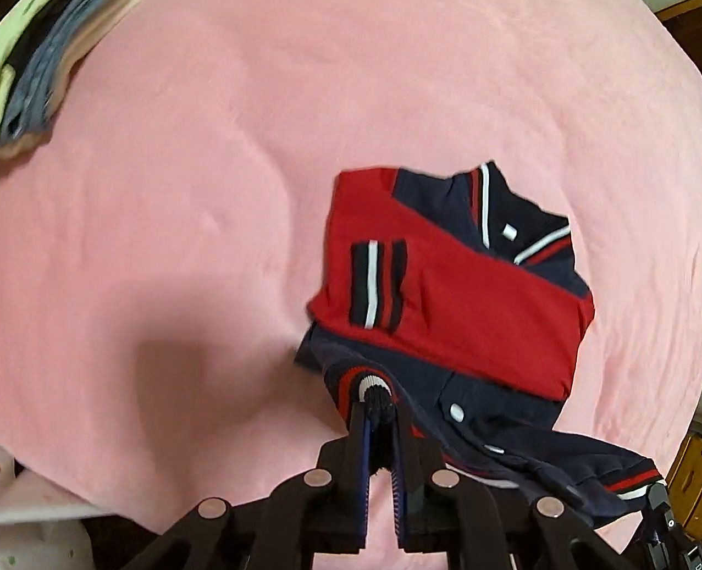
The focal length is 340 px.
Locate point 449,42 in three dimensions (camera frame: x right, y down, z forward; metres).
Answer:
(0.104, -0.281, 0.301)

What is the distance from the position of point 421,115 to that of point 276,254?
0.619 feet

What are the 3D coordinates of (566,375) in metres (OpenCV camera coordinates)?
(0.234, 0.092, 0.305)

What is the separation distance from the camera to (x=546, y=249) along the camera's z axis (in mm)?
310

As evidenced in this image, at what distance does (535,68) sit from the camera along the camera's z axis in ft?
1.073

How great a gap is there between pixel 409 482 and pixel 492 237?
0.274m

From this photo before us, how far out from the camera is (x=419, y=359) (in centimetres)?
28.6

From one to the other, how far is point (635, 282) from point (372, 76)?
43.6 centimetres

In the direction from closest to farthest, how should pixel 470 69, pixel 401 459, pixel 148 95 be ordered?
pixel 401 459
pixel 148 95
pixel 470 69

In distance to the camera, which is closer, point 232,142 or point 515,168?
point 232,142

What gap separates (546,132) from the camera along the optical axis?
0.325 m

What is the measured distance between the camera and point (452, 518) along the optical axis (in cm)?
5.7

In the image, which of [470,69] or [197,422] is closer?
[197,422]

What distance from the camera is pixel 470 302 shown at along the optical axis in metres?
0.285

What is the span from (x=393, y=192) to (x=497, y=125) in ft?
0.509

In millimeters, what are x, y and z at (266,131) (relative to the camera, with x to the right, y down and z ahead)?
(-74, -134, 266)

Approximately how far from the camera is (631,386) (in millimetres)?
358

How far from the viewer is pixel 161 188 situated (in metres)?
0.247

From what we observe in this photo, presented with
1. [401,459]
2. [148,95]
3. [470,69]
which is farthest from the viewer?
[470,69]

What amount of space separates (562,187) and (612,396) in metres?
0.294

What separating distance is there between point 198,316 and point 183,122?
17.2 cm

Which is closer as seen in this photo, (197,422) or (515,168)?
(197,422)

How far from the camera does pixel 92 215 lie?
233 mm
